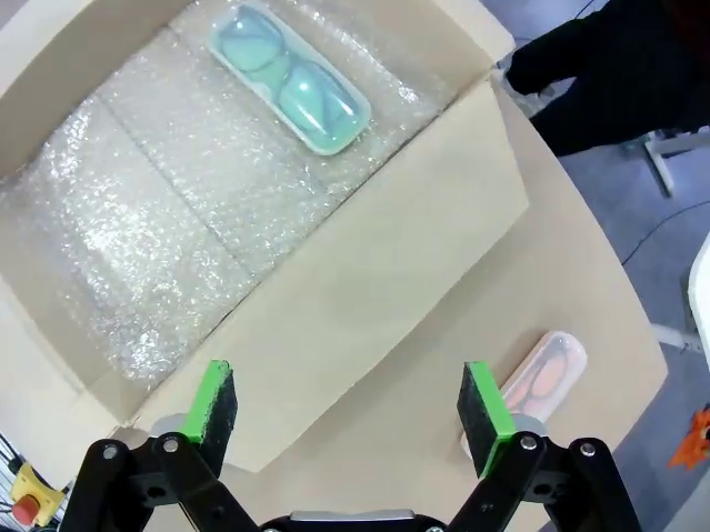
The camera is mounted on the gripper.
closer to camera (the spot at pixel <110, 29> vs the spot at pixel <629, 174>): spot at pixel <110, 29>
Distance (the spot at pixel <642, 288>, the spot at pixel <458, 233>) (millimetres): 1619
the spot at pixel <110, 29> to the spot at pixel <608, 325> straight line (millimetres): 584
